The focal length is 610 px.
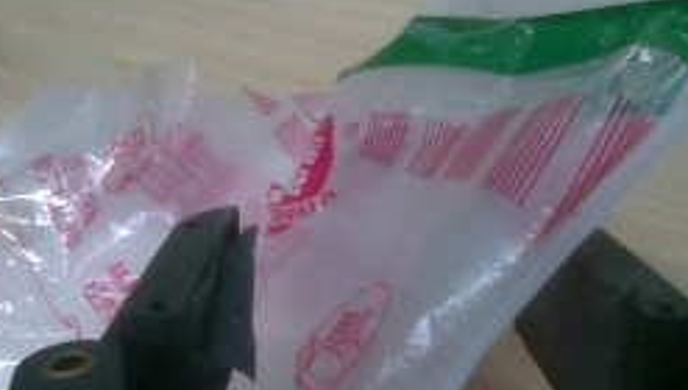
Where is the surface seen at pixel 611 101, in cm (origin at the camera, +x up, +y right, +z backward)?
(1.4, 4.1, -9.3)

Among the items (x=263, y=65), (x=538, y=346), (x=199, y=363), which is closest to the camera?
(x=199, y=363)

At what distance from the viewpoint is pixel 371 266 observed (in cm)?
9.6

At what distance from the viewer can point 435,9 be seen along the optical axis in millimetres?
137

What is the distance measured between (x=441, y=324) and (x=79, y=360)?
44 millimetres

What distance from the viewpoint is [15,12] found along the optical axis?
254mm

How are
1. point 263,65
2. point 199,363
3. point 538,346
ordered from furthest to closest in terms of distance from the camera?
point 263,65
point 538,346
point 199,363

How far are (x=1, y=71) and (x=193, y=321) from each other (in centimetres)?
20.7

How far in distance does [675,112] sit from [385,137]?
5.2 centimetres

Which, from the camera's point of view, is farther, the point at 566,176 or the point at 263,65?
the point at 263,65

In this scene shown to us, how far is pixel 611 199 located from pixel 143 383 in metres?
0.058

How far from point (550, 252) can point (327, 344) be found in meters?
0.036

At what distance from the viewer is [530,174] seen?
0.090 m

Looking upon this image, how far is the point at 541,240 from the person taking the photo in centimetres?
7.4

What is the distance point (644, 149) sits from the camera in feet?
0.273

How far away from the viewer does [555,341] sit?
0.089 metres

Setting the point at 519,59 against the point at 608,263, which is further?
the point at 519,59

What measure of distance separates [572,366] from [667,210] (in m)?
0.073

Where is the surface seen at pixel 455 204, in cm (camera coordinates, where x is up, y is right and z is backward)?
(-0.2, 1.7, -9.5)

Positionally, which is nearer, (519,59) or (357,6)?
(519,59)

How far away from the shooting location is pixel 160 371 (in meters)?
0.066

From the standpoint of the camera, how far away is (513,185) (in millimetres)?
90

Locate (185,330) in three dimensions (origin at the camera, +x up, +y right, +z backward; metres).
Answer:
(-0.015, -0.018, -0.067)
